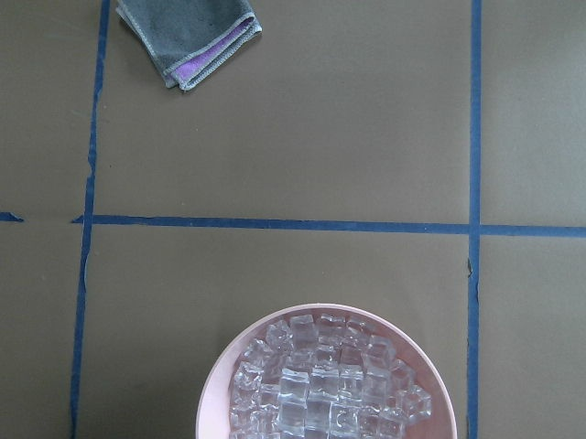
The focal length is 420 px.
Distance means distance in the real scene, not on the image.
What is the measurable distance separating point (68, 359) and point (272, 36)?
0.41 m

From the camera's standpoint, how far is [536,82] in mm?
424

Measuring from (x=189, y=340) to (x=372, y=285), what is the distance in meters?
0.20

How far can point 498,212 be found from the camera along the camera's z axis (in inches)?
16.48

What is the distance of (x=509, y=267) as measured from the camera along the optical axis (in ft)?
1.36

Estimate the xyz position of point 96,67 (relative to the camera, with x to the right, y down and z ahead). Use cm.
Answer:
(-21.9, -16.8, 46.9)

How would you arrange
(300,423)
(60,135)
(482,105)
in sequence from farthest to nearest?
(60,135)
(482,105)
(300,423)

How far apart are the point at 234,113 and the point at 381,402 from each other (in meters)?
0.32

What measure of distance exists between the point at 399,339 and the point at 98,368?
31.4cm

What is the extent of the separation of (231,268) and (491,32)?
361 millimetres

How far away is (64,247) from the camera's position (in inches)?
18.00

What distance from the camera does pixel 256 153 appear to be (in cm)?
44.6

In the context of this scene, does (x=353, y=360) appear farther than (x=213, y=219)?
No

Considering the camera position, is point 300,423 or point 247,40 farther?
point 247,40

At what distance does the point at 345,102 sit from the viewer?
441 millimetres

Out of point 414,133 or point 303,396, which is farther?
point 414,133

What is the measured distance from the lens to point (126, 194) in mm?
455

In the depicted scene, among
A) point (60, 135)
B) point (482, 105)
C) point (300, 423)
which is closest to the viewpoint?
point (300, 423)

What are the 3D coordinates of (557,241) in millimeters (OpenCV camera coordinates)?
(256, 23, 412)

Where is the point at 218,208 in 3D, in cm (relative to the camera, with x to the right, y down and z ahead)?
(-8.0, -1.1, 44.5)

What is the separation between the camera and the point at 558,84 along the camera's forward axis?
16.61 inches

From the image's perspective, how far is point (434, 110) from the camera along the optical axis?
432 mm

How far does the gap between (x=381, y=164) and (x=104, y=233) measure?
11.87 inches
